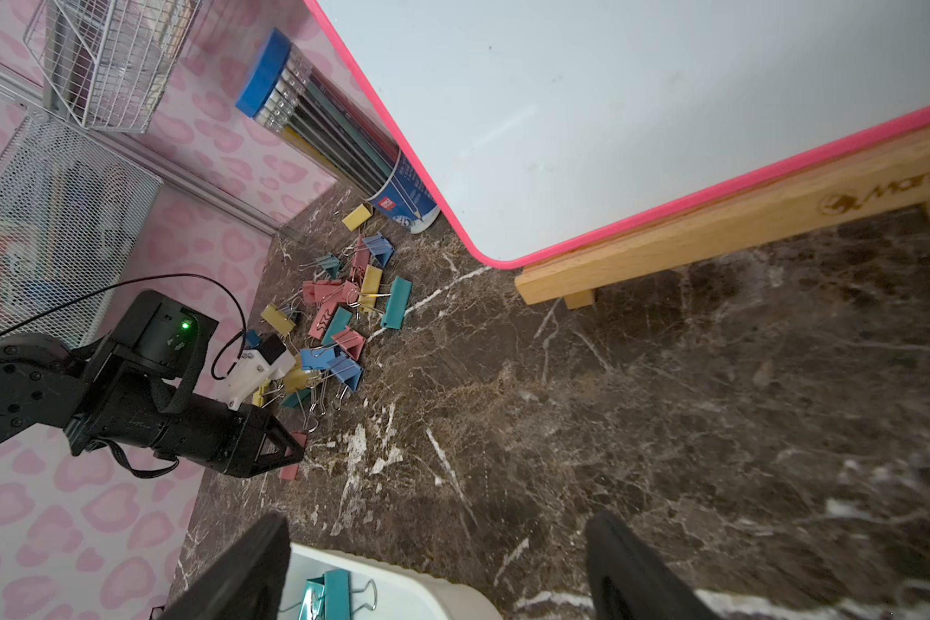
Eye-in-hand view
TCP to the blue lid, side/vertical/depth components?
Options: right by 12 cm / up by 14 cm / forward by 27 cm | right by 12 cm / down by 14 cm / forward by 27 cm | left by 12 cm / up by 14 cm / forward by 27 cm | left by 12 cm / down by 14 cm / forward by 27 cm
left by 12 cm / up by 14 cm / forward by 27 cm
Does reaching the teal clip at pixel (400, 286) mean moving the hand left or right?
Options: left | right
left
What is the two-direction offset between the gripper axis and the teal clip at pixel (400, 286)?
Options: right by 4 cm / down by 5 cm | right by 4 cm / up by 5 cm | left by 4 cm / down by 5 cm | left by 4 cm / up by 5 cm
left by 4 cm / down by 5 cm
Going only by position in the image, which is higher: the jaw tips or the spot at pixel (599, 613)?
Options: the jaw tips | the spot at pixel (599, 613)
the jaw tips
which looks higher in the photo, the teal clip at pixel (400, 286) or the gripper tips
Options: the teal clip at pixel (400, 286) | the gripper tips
the teal clip at pixel (400, 286)
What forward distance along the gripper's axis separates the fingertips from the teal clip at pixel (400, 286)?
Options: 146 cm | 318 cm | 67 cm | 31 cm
31 cm
